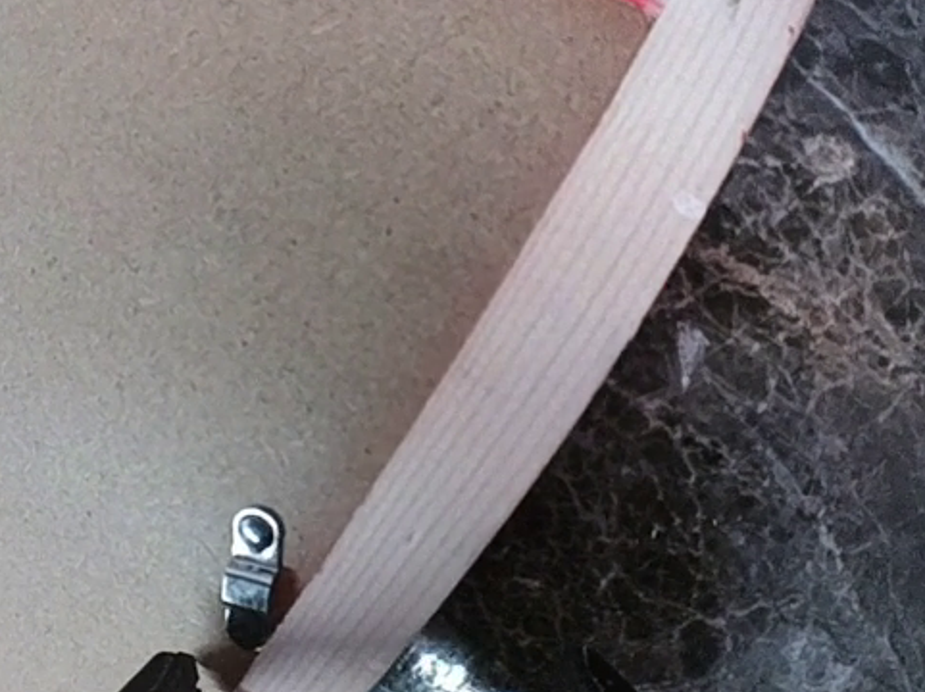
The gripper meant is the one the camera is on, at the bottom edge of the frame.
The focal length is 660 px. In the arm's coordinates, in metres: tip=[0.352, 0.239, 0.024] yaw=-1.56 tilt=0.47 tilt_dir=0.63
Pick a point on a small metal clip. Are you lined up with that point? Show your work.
Small metal clip: at (247, 593)
Where the gripper would land: (375, 687)
Gap right in the image ≈ -0.025 m
Gap up in the image ≈ 0.010 m
Image right, in the arm's axes = (cos(yaw), sin(yaw)) = (cos(-1.56), sin(-1.56)) = (0.011, -1.000)
Image up, in the arm's axes = (-sin(yaw), cos(yaw)) = (1.000, 0.011)
Move = gap right × image right + gap up × image up = -0.025 × (0.011, -1.000) + 0.010 × (1.000, 0.011) = (0.010, 0.025) m
Goal = tip + move = (0.352, 0.239) + (0.010, 0.025) = (0.362, 0.264) m
Distance to move = √(0.010² + 0.025²) = 0.027 m
Lined up (within 0.02 m)? 0.027 ≥ 0.02, so no
